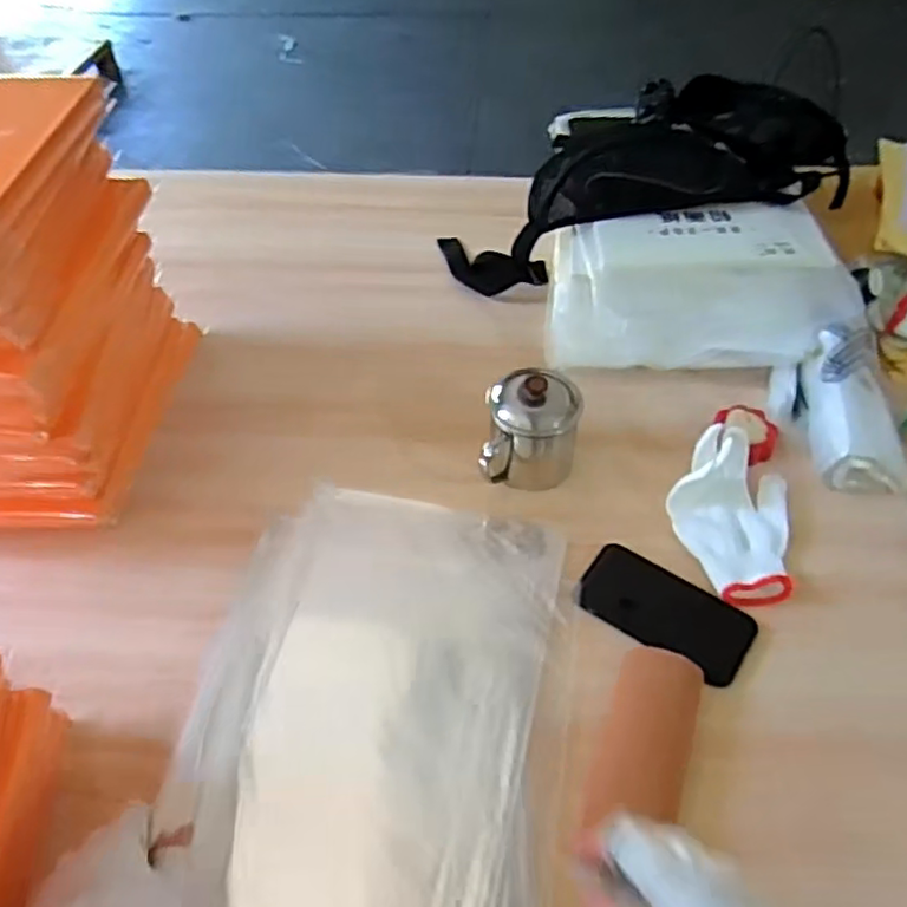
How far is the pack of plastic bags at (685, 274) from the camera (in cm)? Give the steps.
Edge pixels: (547, 300), (857, 284)
Real size ≈ 36.8 cm
Size in the image = √((857 − 547)² + (300 − 284)²) = 310 px
Focal length ≈ 760 px
Distance = focal length × real size / size in the image = 760 × 36.8 / 310 = 90.2 cm
